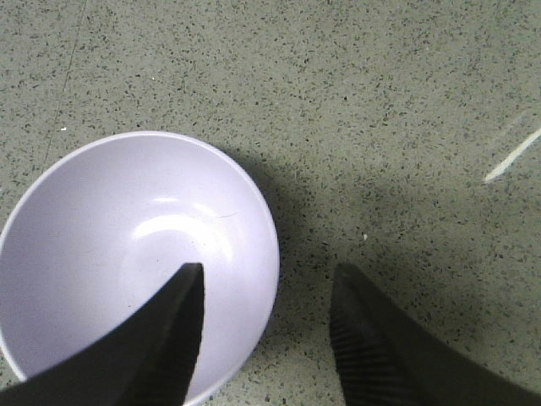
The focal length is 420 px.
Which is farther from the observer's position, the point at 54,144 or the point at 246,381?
the point at 54,144

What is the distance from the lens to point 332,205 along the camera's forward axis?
0.262m

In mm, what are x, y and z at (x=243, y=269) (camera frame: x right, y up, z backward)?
(-15, -43, -224)

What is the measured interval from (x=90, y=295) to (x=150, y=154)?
0.083 metres

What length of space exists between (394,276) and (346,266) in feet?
0.468

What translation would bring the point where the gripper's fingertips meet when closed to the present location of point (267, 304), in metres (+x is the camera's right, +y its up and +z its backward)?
(-0.001, -0.021, -0.067)

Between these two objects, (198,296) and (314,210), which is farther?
(314,210)

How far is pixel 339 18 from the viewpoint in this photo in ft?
1.010

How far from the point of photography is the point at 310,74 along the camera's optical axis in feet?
0.960

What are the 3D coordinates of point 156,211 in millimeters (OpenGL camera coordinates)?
(-67, -13, -247)

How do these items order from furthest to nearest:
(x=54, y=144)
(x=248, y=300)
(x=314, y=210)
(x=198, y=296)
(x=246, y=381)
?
(x=54, y=144) → (x=314, y=210) → (x=246, y=381) → (x=248, y=300) → (x=198, y=296)

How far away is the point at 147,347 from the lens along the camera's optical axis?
7.5 centimetres

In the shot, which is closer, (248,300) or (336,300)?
(336,300)

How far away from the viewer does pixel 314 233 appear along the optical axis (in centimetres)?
25.6

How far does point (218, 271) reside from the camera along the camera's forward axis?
0.237 metres

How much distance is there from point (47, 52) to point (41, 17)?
3.3 centimetres

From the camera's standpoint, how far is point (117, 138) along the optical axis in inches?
8.50

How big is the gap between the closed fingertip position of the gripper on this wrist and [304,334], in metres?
0.130

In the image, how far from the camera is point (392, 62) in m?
0.294

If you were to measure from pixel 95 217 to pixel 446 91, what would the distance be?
0.237m

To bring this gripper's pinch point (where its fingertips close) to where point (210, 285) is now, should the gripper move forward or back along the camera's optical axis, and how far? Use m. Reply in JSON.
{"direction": "forward", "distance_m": 0.116}

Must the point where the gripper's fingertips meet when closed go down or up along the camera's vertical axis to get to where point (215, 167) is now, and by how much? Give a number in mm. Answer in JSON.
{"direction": "up", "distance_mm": 42}

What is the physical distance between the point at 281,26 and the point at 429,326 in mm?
222

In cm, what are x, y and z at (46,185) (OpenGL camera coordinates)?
(-11.3, 0.2, -21.3)

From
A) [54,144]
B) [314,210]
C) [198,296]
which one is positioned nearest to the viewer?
[198,296]

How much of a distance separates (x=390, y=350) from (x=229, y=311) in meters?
0.155

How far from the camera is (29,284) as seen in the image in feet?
0.679
